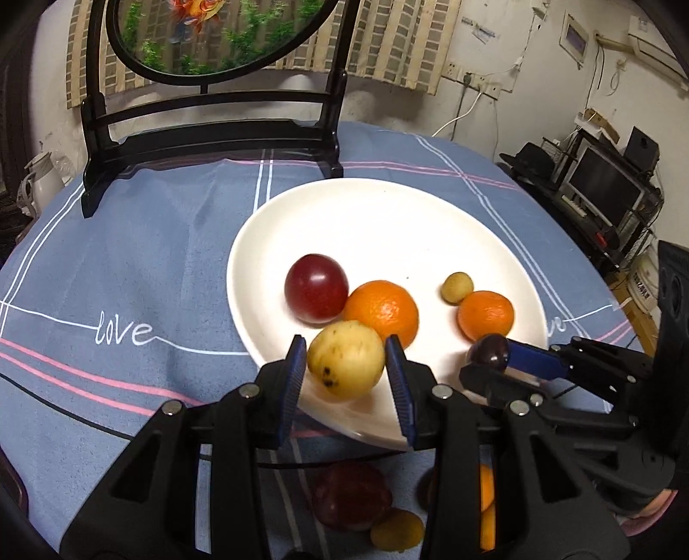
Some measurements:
Which is farther from the spot the photo was taken from, the surface at <212, 200> or the surface at <432, 290>?
A: the surface at <212, 200> B: the surface at <432, 290>

A

What's the depth of the surface at <186, 211> in this frame?
A: 23 centimetres B: 14 centimetres

A

Pick the nearer of the surface at <219, 265> and the surface at <463, 61>.
A: the surface at <463, 61> B: the surface at <219, 265>

B

Let me know the depth of the surface at <399, 161>.
A: 82 centimetres B: 18 centimetres C: 38 centimetres

C

